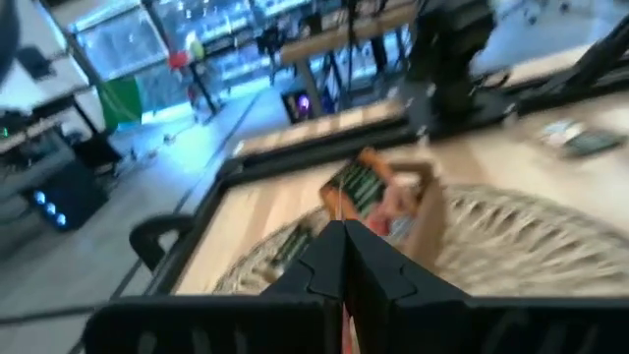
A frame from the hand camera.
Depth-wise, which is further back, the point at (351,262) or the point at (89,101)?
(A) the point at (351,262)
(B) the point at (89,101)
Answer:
B
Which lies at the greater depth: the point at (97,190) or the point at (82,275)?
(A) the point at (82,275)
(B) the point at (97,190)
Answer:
B
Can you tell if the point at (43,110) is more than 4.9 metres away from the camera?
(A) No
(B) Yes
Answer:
A
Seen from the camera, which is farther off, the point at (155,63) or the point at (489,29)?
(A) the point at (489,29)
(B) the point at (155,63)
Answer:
B
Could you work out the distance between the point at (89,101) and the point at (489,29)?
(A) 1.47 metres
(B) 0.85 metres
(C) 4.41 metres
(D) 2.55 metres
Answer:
C
